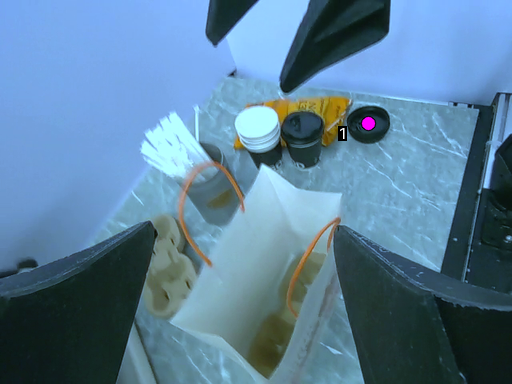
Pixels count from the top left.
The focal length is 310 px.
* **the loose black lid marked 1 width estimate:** 3.6 inches
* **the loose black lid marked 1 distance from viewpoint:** 28.2 inches
